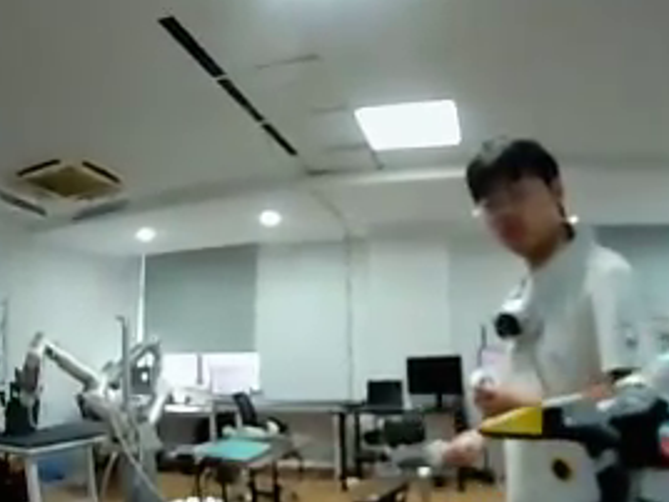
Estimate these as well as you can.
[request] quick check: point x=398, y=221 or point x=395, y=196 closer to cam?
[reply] point x=395, y=196
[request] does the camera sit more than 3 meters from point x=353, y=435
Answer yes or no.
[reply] yes
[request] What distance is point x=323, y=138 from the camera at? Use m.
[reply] 3.55 meters
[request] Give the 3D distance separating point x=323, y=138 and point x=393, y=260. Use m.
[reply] 2.09 meters
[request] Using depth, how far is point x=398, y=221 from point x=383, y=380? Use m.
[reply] 1.56 meters
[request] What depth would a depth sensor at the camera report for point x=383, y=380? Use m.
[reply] 4.84 meters
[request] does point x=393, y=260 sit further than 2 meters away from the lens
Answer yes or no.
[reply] yes
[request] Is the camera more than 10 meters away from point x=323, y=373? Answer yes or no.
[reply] no
